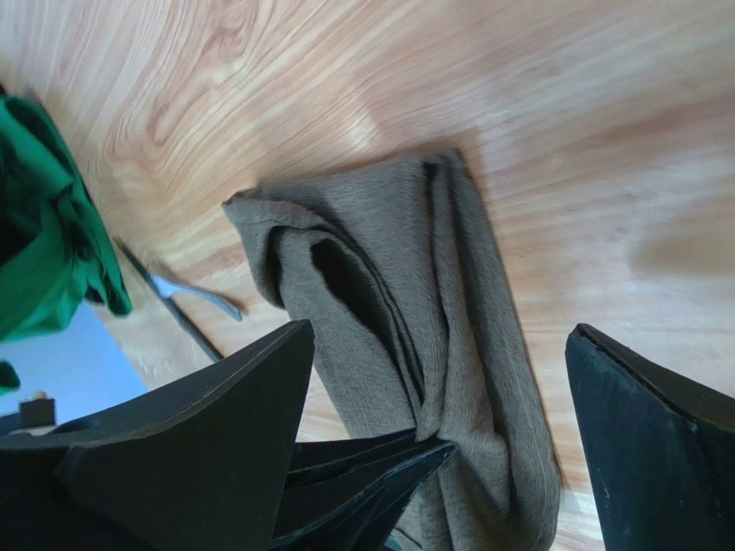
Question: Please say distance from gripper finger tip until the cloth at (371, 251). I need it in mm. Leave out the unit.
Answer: 93

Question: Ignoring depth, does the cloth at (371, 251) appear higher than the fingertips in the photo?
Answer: yes

